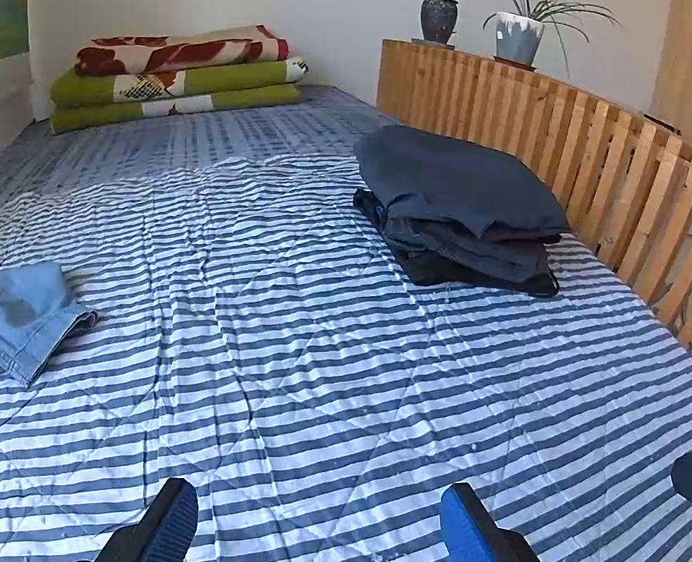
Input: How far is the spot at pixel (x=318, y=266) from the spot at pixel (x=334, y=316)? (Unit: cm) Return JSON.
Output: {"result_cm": 10.6}
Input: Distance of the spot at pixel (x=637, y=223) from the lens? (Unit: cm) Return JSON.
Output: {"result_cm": 66.1}
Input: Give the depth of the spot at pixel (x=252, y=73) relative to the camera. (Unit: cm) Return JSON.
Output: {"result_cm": 137.4}
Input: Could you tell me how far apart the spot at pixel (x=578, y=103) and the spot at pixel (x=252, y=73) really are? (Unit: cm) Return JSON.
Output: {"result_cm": 104.7}
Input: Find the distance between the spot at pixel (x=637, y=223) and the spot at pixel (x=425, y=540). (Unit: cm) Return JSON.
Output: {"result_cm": 67.0}
